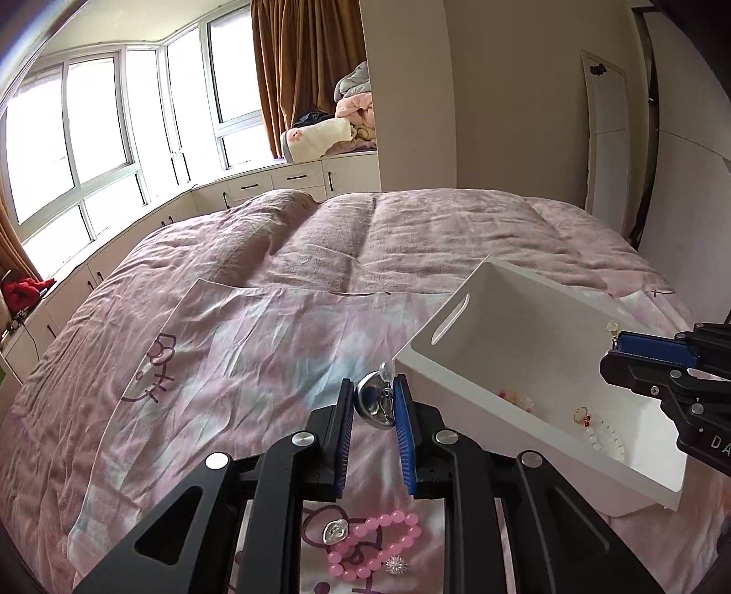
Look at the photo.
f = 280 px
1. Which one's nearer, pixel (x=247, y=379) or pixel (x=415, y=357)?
Pixel (x=415, y=357)
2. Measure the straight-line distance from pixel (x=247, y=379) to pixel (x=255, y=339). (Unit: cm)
6.2 cm
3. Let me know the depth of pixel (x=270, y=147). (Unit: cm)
187.5 cm
